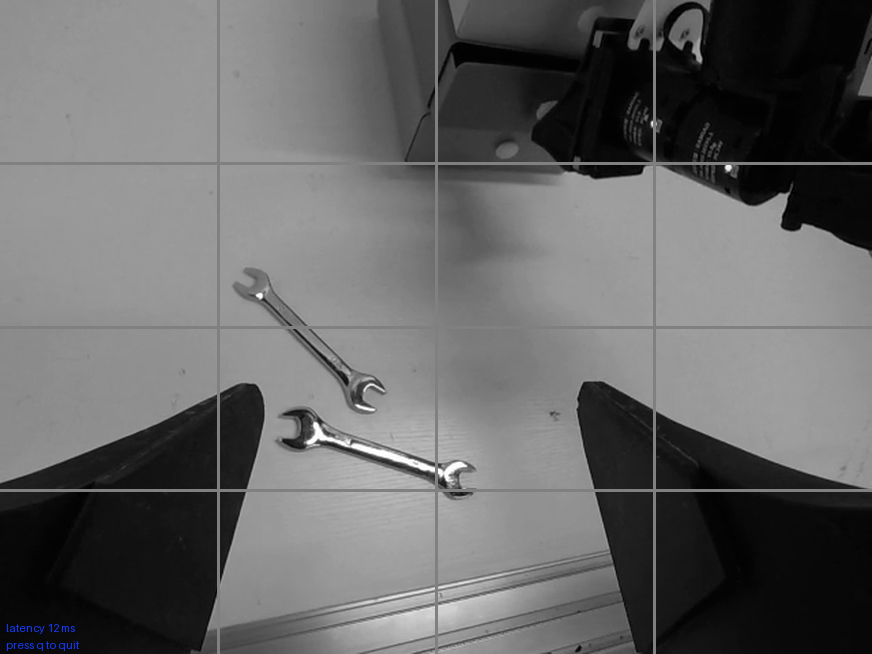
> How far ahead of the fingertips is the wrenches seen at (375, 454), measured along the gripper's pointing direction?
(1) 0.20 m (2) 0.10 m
(2)
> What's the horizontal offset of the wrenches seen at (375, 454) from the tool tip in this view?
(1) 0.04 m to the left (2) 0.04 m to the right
(1)
